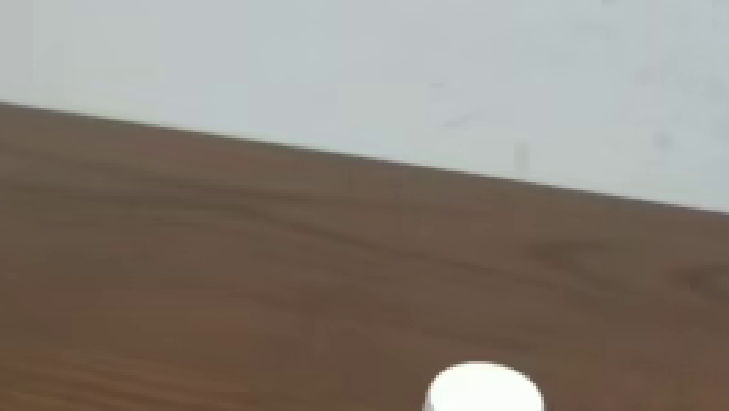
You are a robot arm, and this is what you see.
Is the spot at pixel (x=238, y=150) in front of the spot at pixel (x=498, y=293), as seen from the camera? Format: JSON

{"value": false}

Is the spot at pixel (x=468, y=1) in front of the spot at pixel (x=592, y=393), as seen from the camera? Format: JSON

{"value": false}

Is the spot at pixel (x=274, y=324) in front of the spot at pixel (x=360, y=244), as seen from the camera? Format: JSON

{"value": true}

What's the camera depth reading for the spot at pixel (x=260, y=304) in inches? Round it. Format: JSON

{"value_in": 18}

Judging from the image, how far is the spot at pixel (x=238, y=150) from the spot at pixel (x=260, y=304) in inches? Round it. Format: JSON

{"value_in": 8}

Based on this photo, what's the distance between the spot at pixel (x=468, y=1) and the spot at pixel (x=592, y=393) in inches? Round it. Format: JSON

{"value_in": 11}

